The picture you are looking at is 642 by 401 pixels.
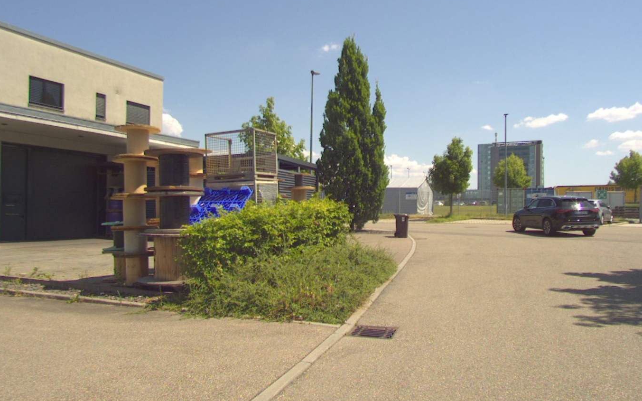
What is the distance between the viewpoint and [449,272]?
953 cm

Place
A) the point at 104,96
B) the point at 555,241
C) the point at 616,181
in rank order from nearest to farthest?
the point at 555,241 < the point at 104,96 < the point at 616,181

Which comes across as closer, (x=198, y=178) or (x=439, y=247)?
(x=198, y=178)

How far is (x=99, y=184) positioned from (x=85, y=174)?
0.80 metres

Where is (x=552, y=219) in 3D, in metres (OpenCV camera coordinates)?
(9.30, 0.75, 18.92)

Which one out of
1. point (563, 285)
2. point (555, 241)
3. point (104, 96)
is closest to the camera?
point (563, 285)

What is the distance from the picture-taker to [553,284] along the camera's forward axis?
7945 millimetres

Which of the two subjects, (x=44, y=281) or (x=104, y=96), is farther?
(x=104, y=96)

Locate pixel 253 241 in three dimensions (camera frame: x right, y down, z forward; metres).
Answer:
(-1.03, 0.61, 7.26)

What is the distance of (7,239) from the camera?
2066 centimetres

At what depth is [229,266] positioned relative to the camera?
707 cm

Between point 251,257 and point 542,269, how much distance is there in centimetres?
607

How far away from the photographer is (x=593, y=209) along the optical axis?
18.2 m

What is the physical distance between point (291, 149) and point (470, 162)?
13.8 metres

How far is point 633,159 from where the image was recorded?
239 ft

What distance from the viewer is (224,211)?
25.0ft

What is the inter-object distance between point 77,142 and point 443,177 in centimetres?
2450

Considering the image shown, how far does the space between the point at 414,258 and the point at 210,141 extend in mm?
5667

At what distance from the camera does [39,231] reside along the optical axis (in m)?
22.0

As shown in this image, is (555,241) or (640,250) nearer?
(640,250)

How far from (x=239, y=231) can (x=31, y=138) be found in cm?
1853

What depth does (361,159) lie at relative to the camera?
2180 cm

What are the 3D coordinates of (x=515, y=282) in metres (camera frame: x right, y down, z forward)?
(3.38, 1.38, 8.19)
